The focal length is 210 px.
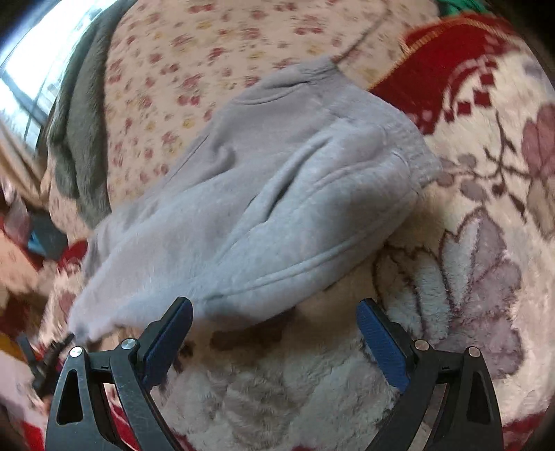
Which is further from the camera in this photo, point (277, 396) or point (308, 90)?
point (308, 90)

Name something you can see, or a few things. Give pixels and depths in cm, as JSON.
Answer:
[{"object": "plush blanket", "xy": [312, 382], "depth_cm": 11.2}, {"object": "pants", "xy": [264, 208], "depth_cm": 14.8}]

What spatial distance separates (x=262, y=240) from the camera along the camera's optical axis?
0.132m

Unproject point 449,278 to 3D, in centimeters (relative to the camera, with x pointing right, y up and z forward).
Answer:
(11.4, -2.6, 10.4)

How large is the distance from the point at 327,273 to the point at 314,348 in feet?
0.170

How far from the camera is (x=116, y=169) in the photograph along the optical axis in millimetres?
414

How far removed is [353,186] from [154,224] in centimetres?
21.4

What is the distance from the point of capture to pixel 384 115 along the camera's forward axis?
5.91 inches

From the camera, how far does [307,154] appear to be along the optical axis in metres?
0.143

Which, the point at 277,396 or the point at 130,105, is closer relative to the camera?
the point at 277,396

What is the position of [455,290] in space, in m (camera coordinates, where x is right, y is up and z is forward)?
(0.116, -0.033, 0.097)

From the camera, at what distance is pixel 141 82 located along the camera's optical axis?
29.7 centimetres

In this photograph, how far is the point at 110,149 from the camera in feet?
1.301

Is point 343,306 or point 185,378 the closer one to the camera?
point 343,306

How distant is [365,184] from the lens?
4.45 inches

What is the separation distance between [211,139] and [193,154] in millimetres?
51

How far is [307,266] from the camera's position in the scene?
0.115 meters

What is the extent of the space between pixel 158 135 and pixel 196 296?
38.1 centimetres
